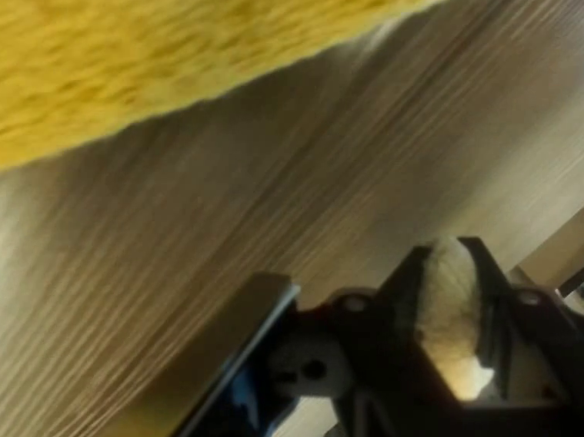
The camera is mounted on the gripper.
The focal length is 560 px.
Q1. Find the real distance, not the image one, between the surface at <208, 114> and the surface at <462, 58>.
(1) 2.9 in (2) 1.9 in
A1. 1

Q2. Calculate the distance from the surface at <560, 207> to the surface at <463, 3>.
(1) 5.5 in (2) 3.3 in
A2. 1

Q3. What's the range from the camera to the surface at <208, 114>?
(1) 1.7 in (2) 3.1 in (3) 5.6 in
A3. 3

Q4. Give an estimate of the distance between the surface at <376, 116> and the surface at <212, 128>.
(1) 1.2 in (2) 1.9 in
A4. 2

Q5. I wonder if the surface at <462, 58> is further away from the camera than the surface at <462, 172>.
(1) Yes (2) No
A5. 2

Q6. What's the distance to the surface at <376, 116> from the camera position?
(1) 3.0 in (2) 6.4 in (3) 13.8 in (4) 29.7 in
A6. 2

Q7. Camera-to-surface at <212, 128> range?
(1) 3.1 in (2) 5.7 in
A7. 2

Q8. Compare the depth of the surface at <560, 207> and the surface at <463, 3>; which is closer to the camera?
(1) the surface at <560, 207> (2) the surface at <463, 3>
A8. 2

